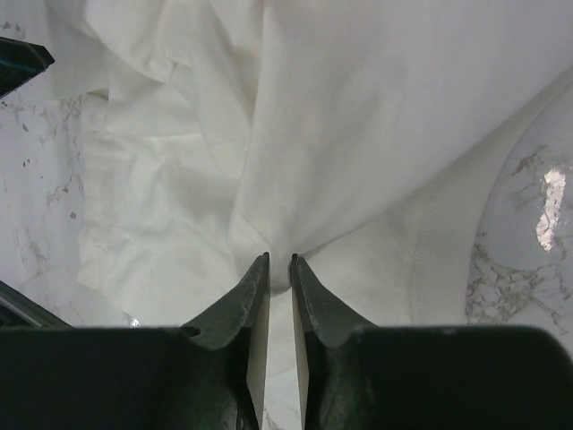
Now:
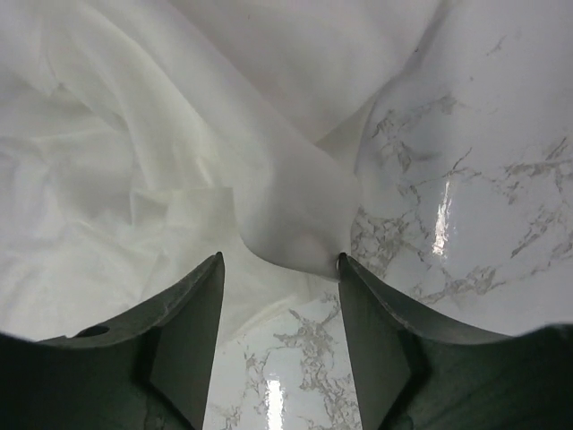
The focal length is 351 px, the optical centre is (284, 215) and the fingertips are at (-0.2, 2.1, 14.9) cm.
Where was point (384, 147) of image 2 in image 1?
[526, 187]
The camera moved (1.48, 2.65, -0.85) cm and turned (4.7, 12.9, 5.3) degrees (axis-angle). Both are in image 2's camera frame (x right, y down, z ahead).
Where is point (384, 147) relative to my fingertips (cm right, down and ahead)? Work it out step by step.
In image 1: (526, 187)
Lens distortion: small
With the camera's turn undone = (526, 187) rotated by (-4.7, -12.9, -5.3) degrees = (421, 201)
Parallax in y = 201 − 147 = 54 px
Pixels from centre = 201 − 215 = -14 px
Depth = (focal length × move down − pixels from centre × move ahead) ÷ parallax = (351 × 2.65 − (-14) × (-0.85)) ÷ 54 = (930.15 − 11.9) ÷ 54 = 918.25 ÷ 54 = 17.0 cm
Right of the camera = (x − centre x) × depth ÷ focal length = (384 − 284) × 17.0 ÷ 351 = 4.8 cm
Down from the camera = (y − centre y) × depth ÷ focal length = (147 − 215) × 17.0 ÷ 351 = -3.3 cm
Offset = (right, down, depth) − fingertips = (4.8, -3.3, 17.0) − (-0.2, 2.1, 14.9) = (5.0, -5.4, 2.1) cm
Is that point where the fingertips would close? no
